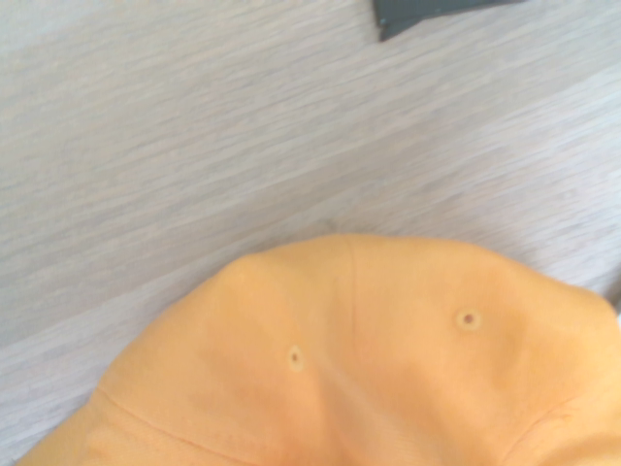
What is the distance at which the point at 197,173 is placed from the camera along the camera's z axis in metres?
0.207

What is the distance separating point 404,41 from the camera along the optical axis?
203 mm

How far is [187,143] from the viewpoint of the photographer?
0.206 meters

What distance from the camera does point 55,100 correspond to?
0.667ft

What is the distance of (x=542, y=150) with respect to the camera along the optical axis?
0.209 meters

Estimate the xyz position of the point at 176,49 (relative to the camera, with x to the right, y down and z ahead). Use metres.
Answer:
(-0.046, -0.060, 0.202)

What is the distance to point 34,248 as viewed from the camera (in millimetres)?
211

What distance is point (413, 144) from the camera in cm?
20.8

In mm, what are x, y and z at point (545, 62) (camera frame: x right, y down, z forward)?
(81, -57, 205)

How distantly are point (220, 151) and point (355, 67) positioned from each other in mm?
55

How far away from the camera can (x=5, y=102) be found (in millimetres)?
203

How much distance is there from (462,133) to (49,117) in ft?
0.471

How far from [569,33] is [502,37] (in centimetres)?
2.3

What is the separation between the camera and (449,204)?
21.2 cm

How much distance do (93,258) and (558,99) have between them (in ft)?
0.568

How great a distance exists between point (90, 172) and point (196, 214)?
0.039 metres

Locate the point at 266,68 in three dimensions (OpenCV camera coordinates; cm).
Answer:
(-1.6, -5.5, 20.3)

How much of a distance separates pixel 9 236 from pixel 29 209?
0.50 inches
